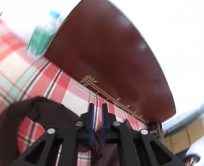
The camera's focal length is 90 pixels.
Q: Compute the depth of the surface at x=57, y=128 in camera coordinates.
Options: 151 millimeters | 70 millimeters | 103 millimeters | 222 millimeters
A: 151 millimeters
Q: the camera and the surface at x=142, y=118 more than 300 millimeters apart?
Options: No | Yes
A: Yes
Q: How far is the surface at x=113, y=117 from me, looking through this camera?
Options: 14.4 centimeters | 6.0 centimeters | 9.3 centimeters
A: 9.3 centimeters
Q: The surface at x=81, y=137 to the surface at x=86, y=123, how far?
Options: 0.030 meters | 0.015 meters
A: 0.015 meters
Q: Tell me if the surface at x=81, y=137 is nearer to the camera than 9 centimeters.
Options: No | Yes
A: Yes
